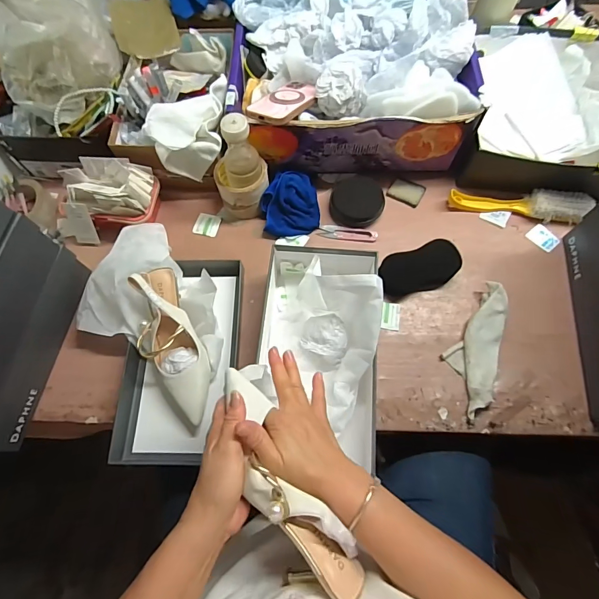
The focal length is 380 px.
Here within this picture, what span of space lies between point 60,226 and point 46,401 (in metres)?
0.311

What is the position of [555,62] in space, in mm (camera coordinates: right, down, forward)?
(462, -432, 675)

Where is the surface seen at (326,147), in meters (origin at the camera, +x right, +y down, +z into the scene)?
(0.045, -0.261, 0.625)

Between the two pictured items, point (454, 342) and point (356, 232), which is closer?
point (454, 342)

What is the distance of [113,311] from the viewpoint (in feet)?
1.827

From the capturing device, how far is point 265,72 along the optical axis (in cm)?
62.9

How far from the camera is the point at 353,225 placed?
656 millimetres

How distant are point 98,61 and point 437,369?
2.472 feet

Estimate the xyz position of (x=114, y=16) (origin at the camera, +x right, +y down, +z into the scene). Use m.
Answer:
(-0.357, -0.549, 0.676)

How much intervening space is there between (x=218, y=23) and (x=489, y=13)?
51.6cm

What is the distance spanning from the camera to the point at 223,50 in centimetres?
68.2

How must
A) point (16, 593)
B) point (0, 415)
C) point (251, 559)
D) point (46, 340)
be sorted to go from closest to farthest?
point (251, 559)
point (0, 415)
point (46, 340)
point (16, 593)

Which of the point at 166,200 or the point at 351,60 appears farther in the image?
the point at 166,200

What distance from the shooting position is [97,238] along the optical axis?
25.33 inches

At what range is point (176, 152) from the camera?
587 mm

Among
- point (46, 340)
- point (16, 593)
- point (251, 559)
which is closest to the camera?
point (251, 559)

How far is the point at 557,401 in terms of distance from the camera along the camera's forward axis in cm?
55.9

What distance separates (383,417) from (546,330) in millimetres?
287

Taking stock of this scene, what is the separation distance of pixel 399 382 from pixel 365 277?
0.185 m

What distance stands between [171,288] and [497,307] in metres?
0.491

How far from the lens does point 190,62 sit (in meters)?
0.701

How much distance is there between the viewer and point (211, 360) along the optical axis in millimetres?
561
